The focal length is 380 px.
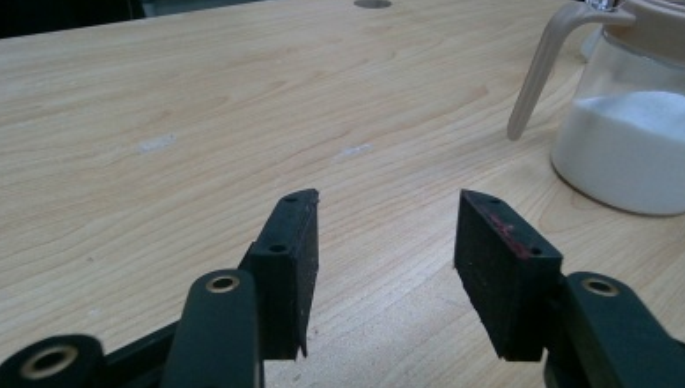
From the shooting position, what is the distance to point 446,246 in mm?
178

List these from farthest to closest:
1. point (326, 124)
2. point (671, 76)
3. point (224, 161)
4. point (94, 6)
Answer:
point (94, 6) > point (326, 124) > point (224, 161) > point (671, 76)

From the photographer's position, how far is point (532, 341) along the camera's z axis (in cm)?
7.5

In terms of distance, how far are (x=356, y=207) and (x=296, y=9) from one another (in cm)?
36.3

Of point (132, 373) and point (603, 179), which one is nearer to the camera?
point (132, 373)

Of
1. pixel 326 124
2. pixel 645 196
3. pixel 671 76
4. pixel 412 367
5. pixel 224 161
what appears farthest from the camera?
pixel 326 124

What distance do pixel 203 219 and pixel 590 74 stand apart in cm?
20.9

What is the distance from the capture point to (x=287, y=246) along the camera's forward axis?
7.5cm

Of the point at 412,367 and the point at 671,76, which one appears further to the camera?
the point at 671,76

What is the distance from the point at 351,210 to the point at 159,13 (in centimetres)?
159.3

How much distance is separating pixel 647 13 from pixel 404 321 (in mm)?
160

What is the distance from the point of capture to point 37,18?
1259 mm

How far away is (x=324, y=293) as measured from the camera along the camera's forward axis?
0.519 ft

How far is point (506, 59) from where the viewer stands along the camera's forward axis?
13.96 inches

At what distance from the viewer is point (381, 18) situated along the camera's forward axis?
445mm

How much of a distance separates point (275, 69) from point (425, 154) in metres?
0.168

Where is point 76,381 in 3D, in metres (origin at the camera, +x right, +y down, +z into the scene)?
(-0.035, 0.025, 0.050)

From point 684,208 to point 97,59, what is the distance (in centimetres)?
44.3

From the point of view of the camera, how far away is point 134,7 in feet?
4.671

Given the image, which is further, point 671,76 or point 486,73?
point 486,73

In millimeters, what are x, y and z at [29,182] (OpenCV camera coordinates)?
(-173, -6, 215)

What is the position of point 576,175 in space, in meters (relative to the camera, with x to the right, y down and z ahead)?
(0.128, -0.010, 0.205)

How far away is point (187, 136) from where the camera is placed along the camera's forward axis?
0.251 meters
